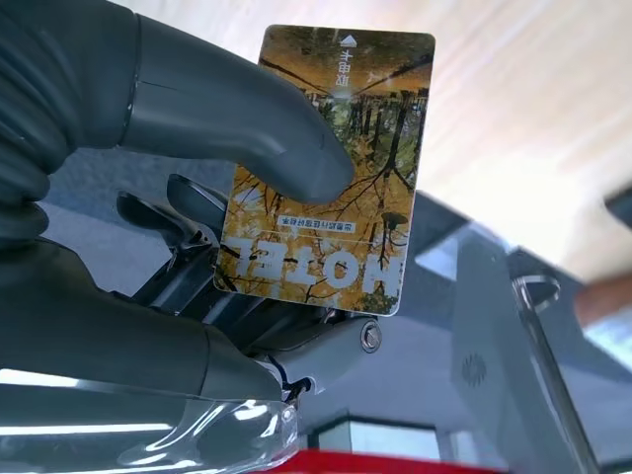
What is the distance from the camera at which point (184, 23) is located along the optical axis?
0.23 metres

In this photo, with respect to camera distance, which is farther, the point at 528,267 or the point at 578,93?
the point at 528,267

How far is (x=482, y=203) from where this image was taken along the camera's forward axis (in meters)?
0.35

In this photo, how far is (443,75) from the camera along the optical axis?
260 mm

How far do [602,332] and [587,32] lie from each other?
1.079 feet

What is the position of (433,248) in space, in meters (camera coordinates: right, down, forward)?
(0.438, 0.043, 1.566)

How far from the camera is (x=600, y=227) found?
380 millimetres

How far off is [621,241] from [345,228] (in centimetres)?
40.0

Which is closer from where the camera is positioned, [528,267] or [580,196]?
[580,196]

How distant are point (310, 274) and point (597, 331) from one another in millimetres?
448

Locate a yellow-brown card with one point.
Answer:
[376,197]

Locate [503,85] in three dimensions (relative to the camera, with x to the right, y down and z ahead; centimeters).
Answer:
(12.0, -9.7, 26.6)

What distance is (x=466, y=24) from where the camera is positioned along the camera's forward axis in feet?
0.77

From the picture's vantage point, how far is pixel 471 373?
1275mm

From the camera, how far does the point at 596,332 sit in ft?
1.44

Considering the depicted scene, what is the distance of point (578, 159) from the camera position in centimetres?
31.5

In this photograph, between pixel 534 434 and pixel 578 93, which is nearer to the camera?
pixel 578 93

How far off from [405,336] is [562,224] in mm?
1873
